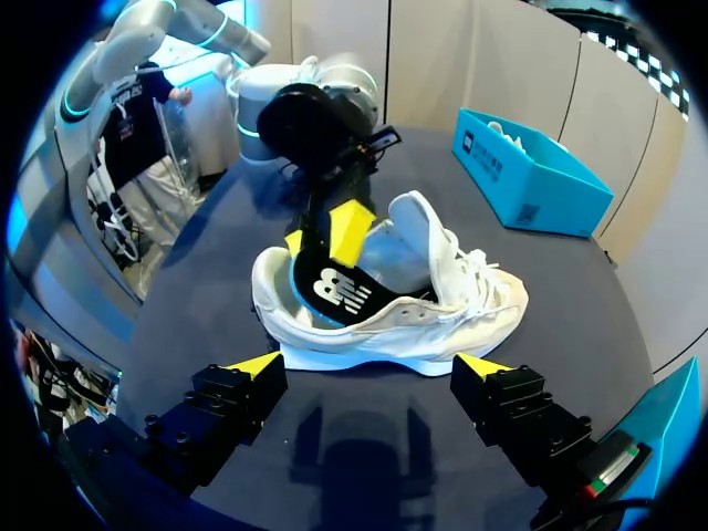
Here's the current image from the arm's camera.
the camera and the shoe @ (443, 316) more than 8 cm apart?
yes
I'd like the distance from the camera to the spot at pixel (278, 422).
18.4 cm
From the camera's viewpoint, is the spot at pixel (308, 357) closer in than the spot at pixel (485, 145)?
yes
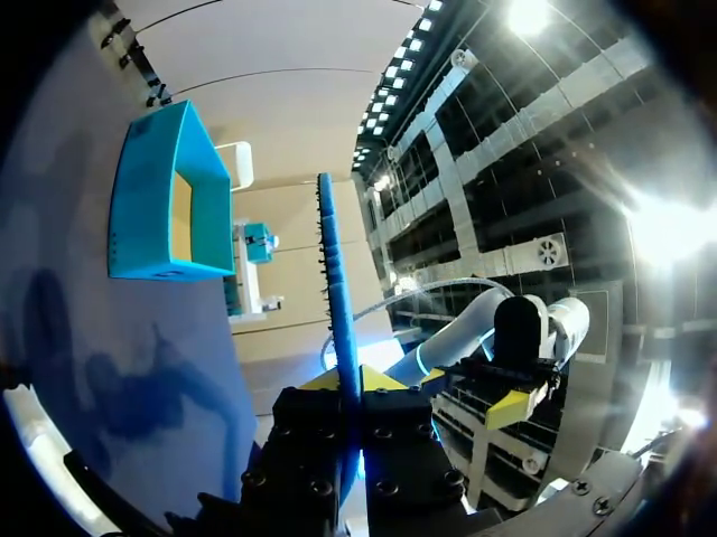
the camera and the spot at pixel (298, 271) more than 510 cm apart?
no
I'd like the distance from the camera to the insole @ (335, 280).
9.3 cm
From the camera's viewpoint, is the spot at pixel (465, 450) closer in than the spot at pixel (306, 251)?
no
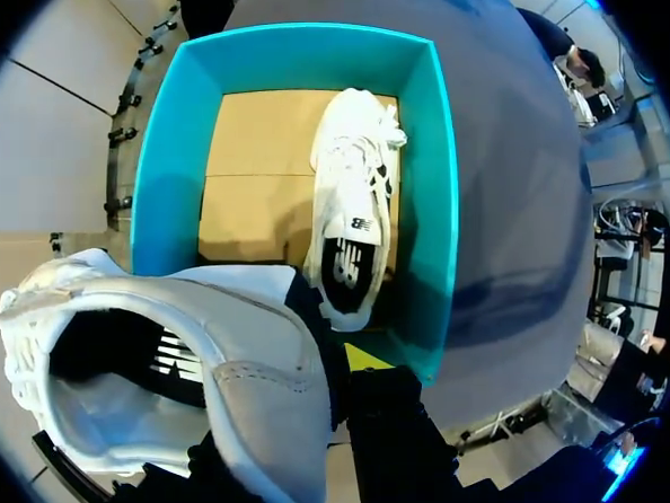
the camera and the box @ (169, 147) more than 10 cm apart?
yes
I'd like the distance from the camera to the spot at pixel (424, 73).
20.4 cm
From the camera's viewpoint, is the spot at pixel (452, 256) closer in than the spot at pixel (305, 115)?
yes
